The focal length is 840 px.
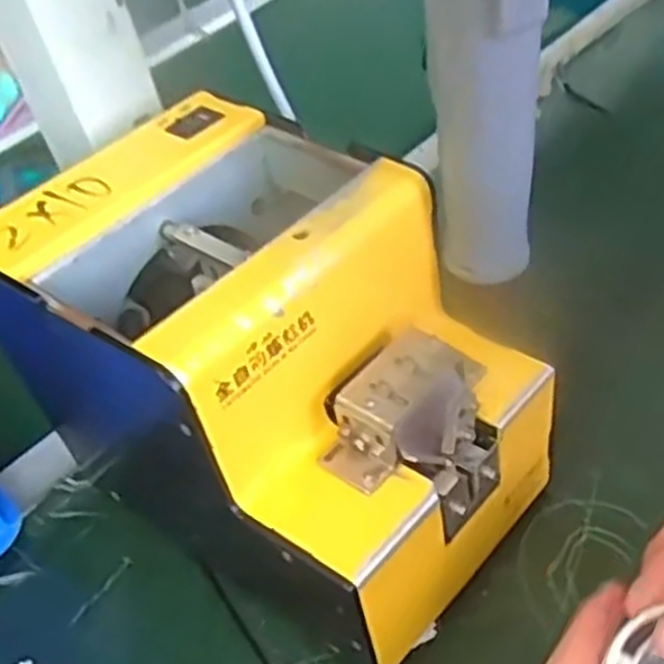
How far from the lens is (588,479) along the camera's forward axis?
0.370 meters

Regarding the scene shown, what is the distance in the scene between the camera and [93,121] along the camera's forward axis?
0.384m

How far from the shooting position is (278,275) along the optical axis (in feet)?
0.924

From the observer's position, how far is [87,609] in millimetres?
376

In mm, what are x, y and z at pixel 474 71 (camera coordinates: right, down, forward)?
(46, -78, 270)

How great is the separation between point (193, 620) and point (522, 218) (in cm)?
21.7

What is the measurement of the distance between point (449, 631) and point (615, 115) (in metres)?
0.413

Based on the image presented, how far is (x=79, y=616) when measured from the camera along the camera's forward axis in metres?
0.374

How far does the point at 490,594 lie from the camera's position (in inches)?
13.30

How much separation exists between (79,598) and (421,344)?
0.661 feet

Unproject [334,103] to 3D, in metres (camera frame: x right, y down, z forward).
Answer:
(0.010, -0.236, 0.956)

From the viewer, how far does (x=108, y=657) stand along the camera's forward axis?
1.166ft

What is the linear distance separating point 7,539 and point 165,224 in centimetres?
17.6

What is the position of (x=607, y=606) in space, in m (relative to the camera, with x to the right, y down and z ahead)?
(0.088, 0.087, 0.247)

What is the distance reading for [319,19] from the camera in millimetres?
893

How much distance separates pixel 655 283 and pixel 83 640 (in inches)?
15.21

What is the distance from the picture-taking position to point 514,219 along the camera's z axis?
308 millimetres
